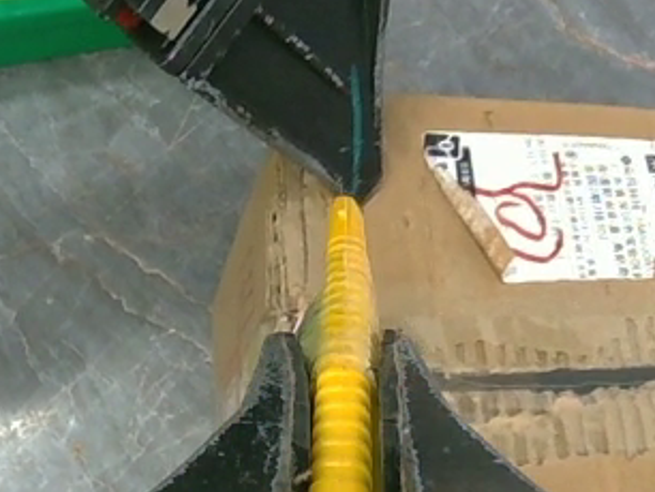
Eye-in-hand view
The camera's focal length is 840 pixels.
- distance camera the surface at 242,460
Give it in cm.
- Its depth is about 9.1 cm.
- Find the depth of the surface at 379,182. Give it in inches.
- About 10.0 in from the camera.
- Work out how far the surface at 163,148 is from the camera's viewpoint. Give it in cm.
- It's about 44.8 cm away.
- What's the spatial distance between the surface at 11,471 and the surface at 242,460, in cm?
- 32.4 cm
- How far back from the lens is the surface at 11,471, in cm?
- The depth is 37.6 cm.
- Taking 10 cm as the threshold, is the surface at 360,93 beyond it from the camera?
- Yes.
